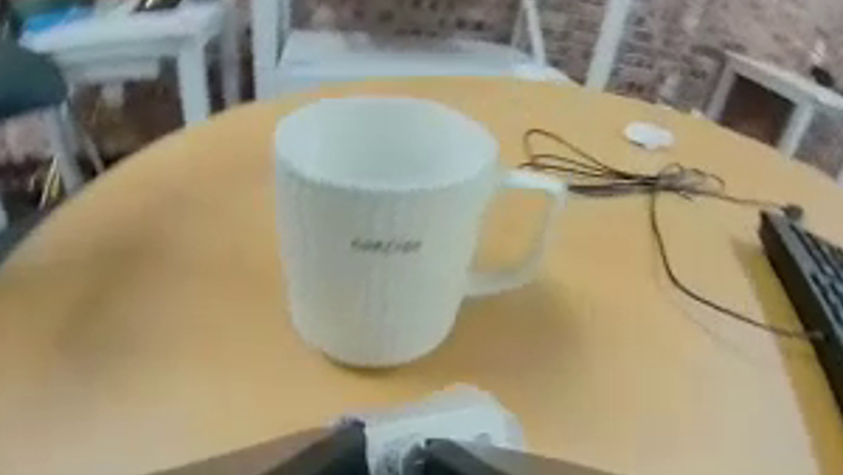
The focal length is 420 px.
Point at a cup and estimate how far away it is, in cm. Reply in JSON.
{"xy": [358, 271], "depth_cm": 13.8}
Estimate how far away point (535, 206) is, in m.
0.301
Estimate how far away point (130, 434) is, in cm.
13.8
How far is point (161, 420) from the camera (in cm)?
14.5
